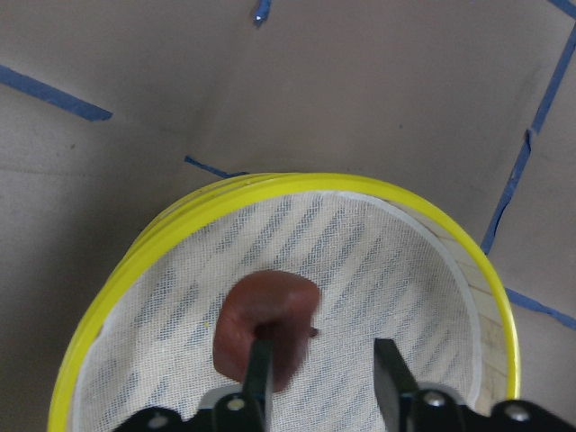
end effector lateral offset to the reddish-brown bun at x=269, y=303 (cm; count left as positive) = 2.1
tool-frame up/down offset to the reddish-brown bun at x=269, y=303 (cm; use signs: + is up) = 2.1
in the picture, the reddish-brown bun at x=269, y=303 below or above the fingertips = above
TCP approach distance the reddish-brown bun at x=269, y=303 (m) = 0.014
